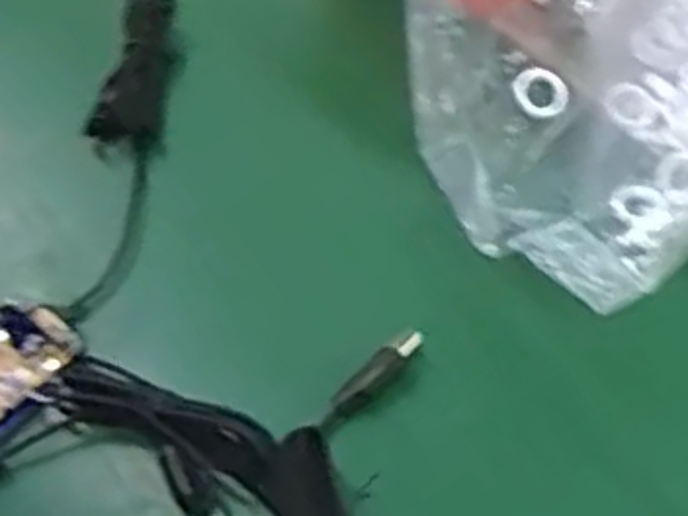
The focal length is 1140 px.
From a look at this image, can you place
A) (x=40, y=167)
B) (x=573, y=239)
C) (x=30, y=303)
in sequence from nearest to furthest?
(x=573, y=239) → (x=30, y=303) → (x=40, y=167)

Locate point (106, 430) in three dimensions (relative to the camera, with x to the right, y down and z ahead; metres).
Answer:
(-0.102, 0.075, 0.499)

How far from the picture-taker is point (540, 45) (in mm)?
553

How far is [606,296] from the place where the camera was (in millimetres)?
458

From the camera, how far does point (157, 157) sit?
23.42 inches

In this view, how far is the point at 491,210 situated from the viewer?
52.1 centimetres

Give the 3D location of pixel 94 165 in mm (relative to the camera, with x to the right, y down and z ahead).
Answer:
(-128, -48, 597)

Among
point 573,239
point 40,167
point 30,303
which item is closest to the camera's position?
point 573,239

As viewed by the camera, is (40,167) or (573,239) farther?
(40,167)

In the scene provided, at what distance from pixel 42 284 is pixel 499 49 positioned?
0.251 metres

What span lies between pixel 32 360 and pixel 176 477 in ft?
0.305

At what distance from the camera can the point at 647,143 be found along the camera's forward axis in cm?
53.9

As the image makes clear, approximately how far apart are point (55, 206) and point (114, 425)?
0.456 feet

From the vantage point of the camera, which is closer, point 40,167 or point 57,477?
point 57,477

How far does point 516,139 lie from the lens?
0.552 meters

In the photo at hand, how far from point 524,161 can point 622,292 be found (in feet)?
0.354

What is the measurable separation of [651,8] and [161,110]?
10.21 inches

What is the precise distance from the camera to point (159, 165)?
1.940 ft

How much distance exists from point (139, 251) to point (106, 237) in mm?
21

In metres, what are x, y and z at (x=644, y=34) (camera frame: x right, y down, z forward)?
(0.153, -0.114, 0.573)

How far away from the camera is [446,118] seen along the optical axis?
552 mm

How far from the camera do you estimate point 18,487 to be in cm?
48.8

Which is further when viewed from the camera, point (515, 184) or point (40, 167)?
point (40, 167)
